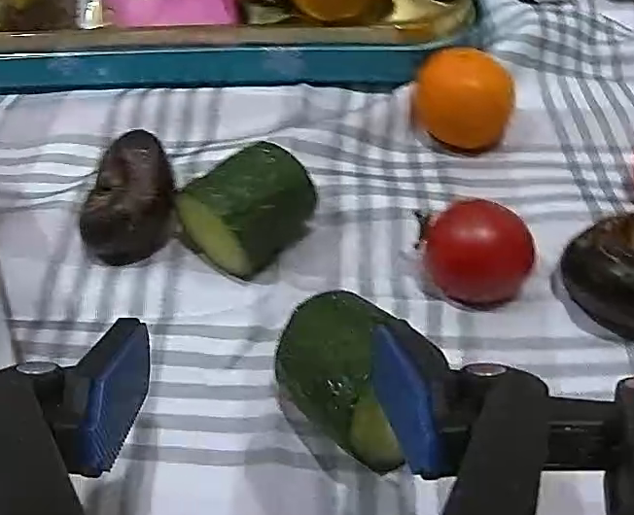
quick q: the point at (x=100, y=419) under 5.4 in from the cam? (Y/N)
Y
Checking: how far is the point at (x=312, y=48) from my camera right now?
11.6 in
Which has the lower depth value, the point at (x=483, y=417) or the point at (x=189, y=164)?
The point at (x=483, y=417)
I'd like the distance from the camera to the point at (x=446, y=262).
8.7 in
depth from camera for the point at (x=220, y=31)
11.6 in
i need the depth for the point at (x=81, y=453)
3.8 in
